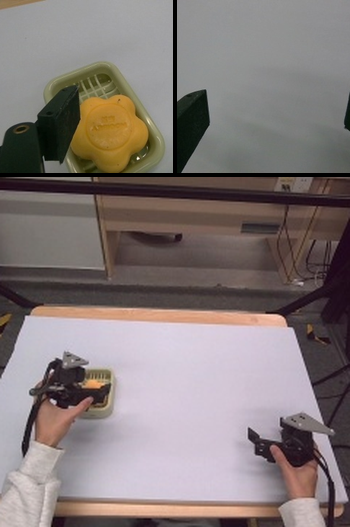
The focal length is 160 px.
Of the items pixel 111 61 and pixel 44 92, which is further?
pixel 111 61

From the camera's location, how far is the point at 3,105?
205 mm

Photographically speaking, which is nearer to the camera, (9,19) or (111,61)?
(111,61)

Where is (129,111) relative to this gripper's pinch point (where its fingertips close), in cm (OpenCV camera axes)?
(0.8, 1.5, 2.1)

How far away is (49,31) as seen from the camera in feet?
0.870

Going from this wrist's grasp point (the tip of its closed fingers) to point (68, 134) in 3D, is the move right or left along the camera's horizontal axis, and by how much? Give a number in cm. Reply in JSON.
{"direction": "left", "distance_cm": 3.8}

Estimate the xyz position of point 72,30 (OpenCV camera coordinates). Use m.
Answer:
(-0.022, -0.091, 0.262)

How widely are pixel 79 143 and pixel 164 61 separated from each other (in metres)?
0.166

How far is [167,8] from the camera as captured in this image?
0.886 ft

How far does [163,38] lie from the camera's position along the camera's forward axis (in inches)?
9.18

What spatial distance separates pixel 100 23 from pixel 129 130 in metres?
0.203

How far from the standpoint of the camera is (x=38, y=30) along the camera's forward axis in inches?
10.57

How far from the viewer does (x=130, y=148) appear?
0.119 m

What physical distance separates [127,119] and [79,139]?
4.1cm

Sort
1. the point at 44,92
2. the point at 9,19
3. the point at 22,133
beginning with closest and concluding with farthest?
the point at 22,133 < the point at 44,92 < the point at 9,19

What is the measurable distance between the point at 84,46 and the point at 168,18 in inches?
6.36

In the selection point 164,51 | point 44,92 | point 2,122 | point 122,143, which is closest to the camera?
point 122,143

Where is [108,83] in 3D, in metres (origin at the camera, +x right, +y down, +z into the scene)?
(0.026, -0.004, 0.184)

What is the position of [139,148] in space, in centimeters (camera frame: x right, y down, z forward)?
(4.4, 5.1, 12.4)

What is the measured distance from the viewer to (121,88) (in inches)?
6.54

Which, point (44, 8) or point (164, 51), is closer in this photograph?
point (164, 51)

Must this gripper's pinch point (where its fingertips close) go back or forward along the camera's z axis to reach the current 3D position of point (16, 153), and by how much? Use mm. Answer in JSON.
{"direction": "back", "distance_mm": 53}

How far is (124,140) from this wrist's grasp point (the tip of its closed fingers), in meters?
0.035

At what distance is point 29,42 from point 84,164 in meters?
0.196

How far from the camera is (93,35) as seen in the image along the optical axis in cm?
25.1

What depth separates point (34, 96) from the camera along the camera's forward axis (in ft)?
0.677

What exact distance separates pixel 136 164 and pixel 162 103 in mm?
86
